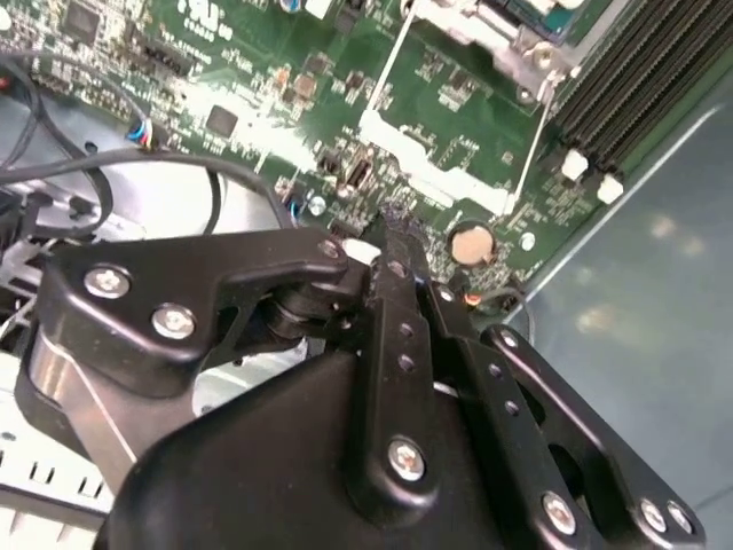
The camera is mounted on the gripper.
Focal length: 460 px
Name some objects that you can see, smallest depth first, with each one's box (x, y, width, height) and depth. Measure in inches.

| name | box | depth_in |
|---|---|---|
| black cable | [0, 49, 149, 72] | 6.5 |
| black memory slot | [601, 22, 132, 149] | 6.9 |
| black memory slot | [574, 0, 144, 151] | 6.9 |
| black memory slot | [554, 1, 107, 128] | 7.0 |
| green circuit board | [0, 0, 601, 292] | 7.1 |
| black cable | [0, 61, 42, 109] | 7.1 |
| black cable | [33, 101, 82, 138] | 7.4 |
| black cable | [0, 148, 293, 80] | 7.4 |
| black cable | [203, 168, 19, 67] | 8.0 |
| black cable | [481, 286, 55, 60] | 8.4 |

